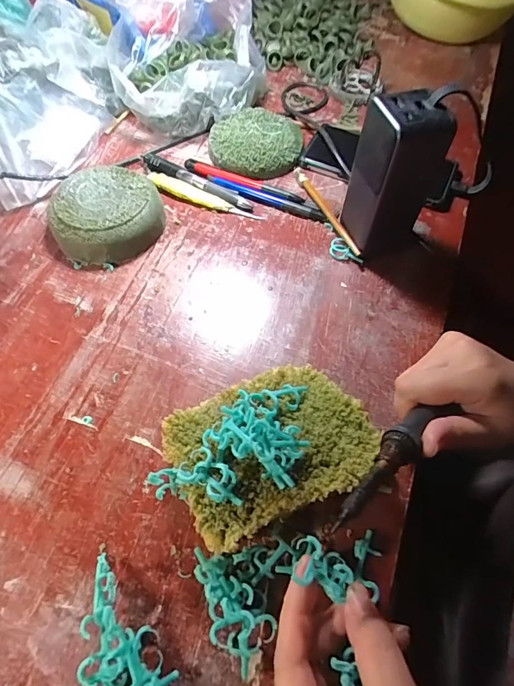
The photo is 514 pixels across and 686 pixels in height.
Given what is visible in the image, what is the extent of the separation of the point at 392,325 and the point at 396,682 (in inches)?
9.92

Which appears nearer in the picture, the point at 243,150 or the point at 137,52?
the point at 243,150

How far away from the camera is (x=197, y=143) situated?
0.492 metres

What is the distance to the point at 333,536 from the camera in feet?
0.883

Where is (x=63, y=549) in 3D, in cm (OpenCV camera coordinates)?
(-12.6, 13.4, 26.5)

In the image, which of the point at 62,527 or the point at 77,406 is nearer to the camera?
the point at 62,527

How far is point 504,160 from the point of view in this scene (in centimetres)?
79.9

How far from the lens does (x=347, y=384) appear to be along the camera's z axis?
33.0 centimetres

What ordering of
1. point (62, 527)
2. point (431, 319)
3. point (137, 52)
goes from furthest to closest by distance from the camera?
point (137, 52), point (431, 319), point (62, 527)

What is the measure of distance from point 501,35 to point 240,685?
2.780ft

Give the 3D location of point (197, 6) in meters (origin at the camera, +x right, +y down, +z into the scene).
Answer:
(-0.076, -0.431, 0.523)

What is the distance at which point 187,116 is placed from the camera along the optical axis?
1.522 feet

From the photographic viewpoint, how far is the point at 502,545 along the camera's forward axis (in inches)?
12.33

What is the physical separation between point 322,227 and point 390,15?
1.550ft

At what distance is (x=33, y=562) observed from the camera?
0.260 m

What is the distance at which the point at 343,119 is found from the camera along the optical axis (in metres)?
0.512

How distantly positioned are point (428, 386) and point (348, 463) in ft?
0.235

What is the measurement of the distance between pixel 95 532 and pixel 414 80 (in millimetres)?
673

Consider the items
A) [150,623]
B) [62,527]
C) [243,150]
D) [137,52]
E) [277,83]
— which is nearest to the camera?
[150,623]

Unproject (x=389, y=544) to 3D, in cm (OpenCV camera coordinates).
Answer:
(8.8, 13.3, 27.0)

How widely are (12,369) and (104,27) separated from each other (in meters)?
0.470

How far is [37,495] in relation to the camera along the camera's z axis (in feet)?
0.923

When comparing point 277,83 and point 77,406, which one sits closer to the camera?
point 77,406
